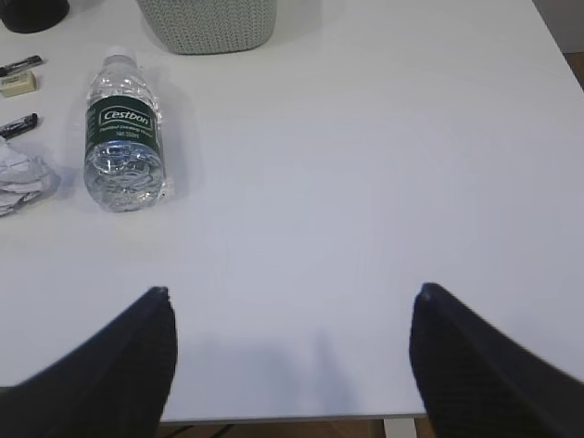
how far away is pixel 251,363 from the camera in this shot
Use centimetres. -> 32.2 cm
how far away is the bottle at pixel 125,132 from the camera in this shot
Use centimetres. -> 36.8 cm
how far away is pixel 258,256 from the camera in this shot
Use centimetres. -> 36.4 cm
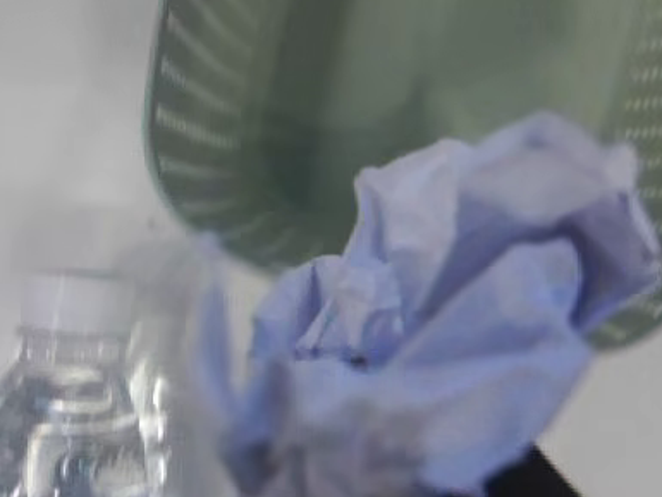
how far away is pixel 64,305 from the camera in this shot
Use centimetres. -> 25.7 cm
how far away is pixel 272,183 from the camera in this shot
Use centimetres. -> 28.5 cm
how far away is pixel 568,430 from the camera in this shot
Use centimetres. -> 29.5 cm
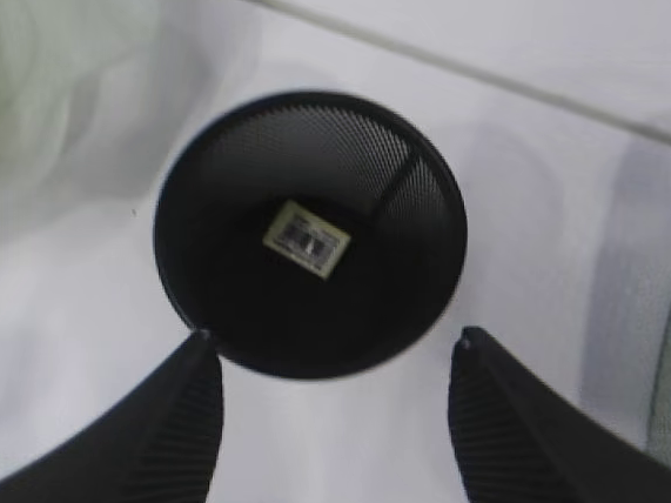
how far away is the pen holder at pixel 311,234 from the camera in this shot
Use centimetres. -> 24.4 cm
how far away is pixel 537,19 from the camera in this shot
Use centimetres. -> 29.5 cm
how far away is pixel 129,135 from the camera in this shot
Use centimetres. -> 26.2 cm
